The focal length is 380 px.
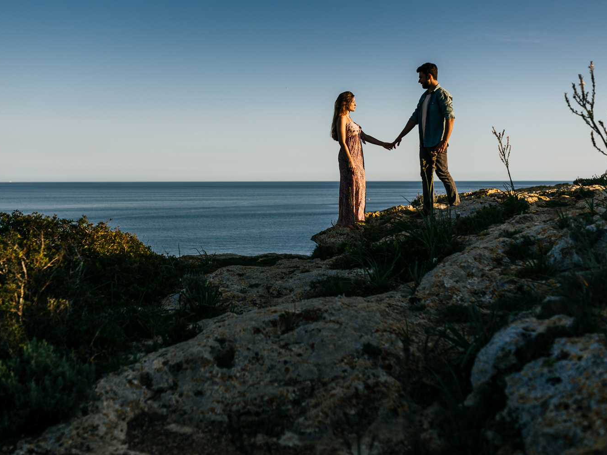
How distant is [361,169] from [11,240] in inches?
313

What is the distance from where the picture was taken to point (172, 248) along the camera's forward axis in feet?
114

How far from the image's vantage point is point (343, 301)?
4578 millimetres

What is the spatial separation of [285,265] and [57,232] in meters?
4.31

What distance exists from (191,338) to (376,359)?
6.64ft

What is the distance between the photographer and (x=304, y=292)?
19.7 ft

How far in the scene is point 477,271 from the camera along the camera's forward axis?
5.06m

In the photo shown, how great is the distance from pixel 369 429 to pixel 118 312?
382cm

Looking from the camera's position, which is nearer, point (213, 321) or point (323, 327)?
point (323, 327)

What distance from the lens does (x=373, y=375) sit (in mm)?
3280

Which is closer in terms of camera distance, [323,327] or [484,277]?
[323,327]

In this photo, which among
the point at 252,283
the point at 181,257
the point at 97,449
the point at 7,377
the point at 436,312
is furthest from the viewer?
the point at 181,257

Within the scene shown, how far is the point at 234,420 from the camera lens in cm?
308

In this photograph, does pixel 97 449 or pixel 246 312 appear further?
pixel 246 312

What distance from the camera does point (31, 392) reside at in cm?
306

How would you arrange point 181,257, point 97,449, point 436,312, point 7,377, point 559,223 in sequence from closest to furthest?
point 97,449 → point 7,377 → point 436,312 → point 559,223 → point 181,257

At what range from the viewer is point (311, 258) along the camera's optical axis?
29.8 feet

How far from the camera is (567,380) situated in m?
2.42

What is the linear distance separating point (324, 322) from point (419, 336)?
0.99 metres

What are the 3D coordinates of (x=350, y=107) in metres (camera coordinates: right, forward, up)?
(1.27, 10.19, 3.21)

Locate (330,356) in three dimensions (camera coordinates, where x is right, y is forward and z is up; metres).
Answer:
(0.25, 3.56, -1.21)

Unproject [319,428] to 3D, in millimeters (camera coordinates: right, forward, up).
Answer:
(126, 2886, -1527)

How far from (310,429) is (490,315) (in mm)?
2271
